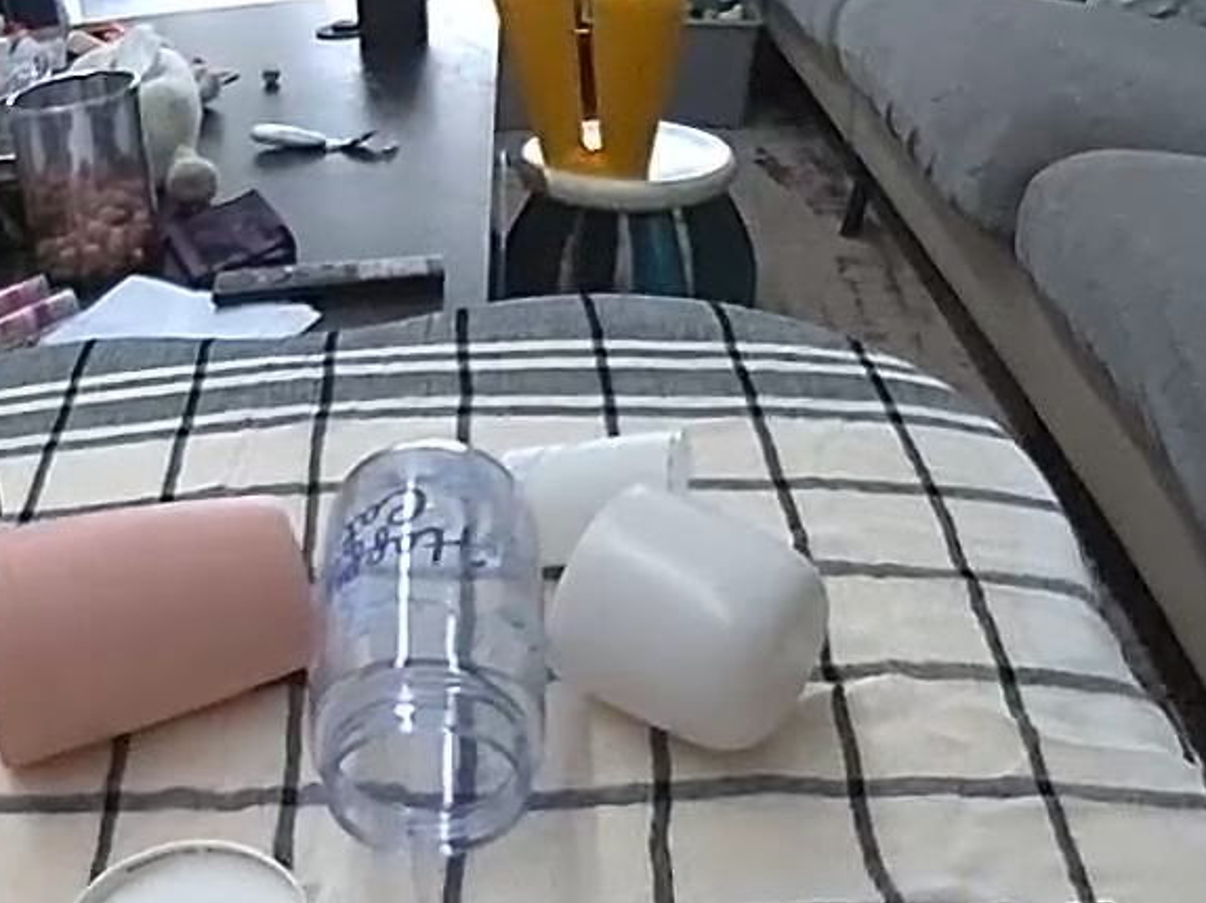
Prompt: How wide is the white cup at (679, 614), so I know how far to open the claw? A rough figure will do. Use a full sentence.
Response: For the white cup at (679, 614), the width is 8 cm.

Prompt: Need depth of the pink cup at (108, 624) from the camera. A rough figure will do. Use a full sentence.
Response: The distance from the camera to the pink cup at (108, 624) comes out to 37 cm.

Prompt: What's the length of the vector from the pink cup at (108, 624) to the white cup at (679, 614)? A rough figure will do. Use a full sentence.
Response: The white cup at (679, 614) lies at a distance from the pink cup at (108, 624) of about 17 cm.

